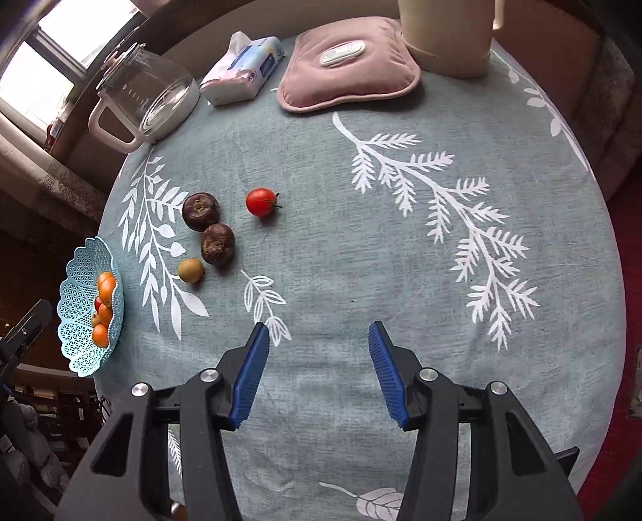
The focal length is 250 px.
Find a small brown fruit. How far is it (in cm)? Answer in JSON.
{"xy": [191, 270], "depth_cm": 22.1}
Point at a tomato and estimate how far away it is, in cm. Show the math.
Pixel: (261, 202)
Edge pixels: (250, 212), (273, 191)
Span in pixels = sqrt((273 - 250)^2 + (212 - 191)^2) = 31 px
Physical span: about 2.8 cm
Distance from the camera = focal length * physical span / span in pixels = 250 * 2.8 / 31 = 22.6 cm
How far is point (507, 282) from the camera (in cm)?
15.1
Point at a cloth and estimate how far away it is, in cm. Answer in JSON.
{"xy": [361, 260], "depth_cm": 19.0}
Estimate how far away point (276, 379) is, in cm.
18.8
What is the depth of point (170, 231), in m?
0.270
